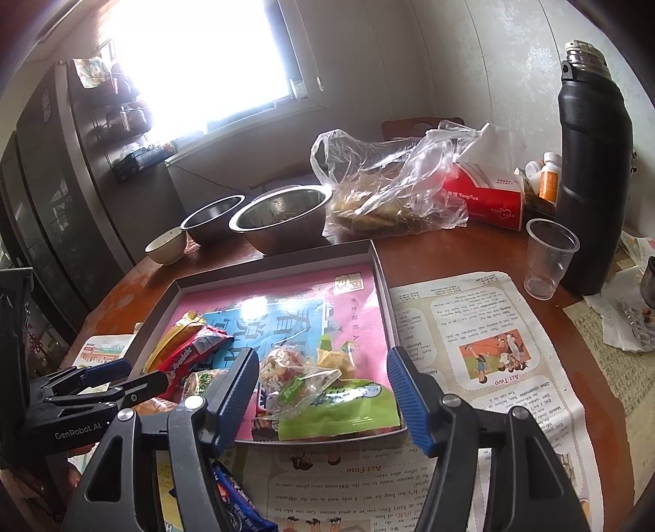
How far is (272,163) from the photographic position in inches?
46.86

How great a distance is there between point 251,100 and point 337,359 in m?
1.424

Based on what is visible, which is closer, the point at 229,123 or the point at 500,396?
the point at 500,396

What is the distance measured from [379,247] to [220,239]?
1.145ft

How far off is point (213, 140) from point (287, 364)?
1364 mm

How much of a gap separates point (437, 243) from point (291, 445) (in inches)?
12.36

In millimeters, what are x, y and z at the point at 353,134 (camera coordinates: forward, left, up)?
(1115, -146, 779)

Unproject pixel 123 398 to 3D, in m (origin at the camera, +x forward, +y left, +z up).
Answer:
(0.113, 0.132, -0.074)

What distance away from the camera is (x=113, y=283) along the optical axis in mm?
774

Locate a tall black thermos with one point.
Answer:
(594, 164)

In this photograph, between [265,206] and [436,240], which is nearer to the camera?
[436,240]

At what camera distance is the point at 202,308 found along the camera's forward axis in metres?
0.317

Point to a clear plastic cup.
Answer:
(549, 258)

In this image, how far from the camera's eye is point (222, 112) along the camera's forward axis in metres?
1.063

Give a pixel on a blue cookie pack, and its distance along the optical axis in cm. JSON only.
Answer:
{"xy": [233, 491], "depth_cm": 12.0}

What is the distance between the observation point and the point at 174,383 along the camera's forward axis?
0.203 m

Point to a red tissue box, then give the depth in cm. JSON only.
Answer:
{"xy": [487, 197], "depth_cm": 31.0}

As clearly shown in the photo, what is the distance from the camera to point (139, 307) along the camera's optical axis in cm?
39.5

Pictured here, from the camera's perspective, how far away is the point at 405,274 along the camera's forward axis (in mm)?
295

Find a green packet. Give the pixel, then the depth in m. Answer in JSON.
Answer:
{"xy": [348, 413], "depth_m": 0.141}

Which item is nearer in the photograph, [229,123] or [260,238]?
[260,238]

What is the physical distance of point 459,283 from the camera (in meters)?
0.258
